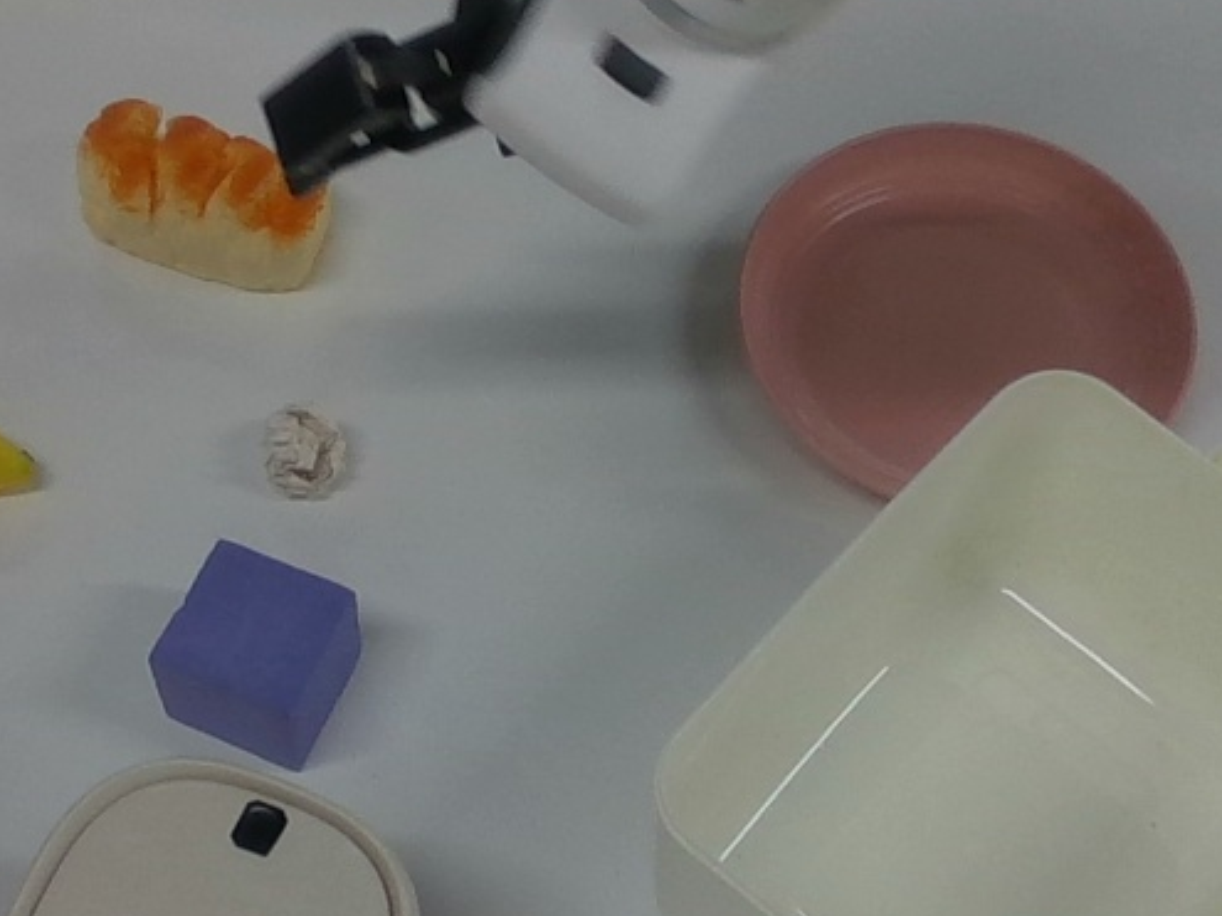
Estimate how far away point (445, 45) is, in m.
0.711
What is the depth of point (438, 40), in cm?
71.3
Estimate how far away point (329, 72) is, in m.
0.711
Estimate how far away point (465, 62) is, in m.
0.706
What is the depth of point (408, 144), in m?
0.744
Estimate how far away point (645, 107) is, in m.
0.628
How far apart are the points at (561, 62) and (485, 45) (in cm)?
8.3
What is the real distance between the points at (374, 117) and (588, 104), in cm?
11.0
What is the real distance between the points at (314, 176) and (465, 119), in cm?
6.8
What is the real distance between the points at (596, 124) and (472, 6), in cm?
9.7
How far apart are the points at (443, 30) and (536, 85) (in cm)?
10.7
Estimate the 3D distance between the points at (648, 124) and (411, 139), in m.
0.136
